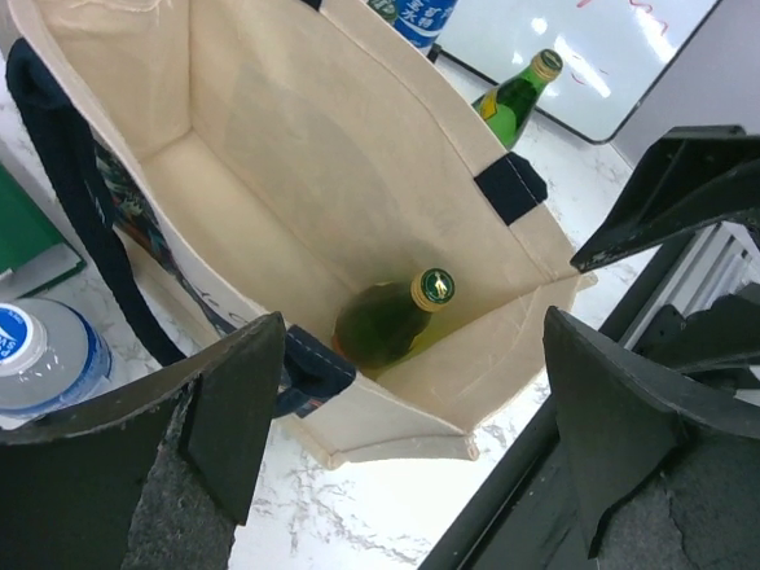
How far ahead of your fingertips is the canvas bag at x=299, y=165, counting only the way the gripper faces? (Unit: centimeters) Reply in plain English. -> Ignoring sideways offset, the canvas bag at x=299, y=165 is ahead of the fingertips along the gripper's axis by 26.1 cm.
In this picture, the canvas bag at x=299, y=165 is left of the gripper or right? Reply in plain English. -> To reach the canvas bag at x=299, y=165, the hand has to go left.
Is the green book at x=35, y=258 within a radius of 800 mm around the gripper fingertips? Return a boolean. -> True
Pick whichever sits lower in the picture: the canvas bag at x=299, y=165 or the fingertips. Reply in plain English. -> The fingertips are lower in the picture.
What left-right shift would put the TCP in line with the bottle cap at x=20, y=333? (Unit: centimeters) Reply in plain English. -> Laterally, the bottle cap at x=20, y=333 lies away from the gripper tips by 17.8 cm to the left.
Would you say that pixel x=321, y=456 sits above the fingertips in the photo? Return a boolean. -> False.
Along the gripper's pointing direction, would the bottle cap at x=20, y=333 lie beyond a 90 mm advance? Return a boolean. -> False
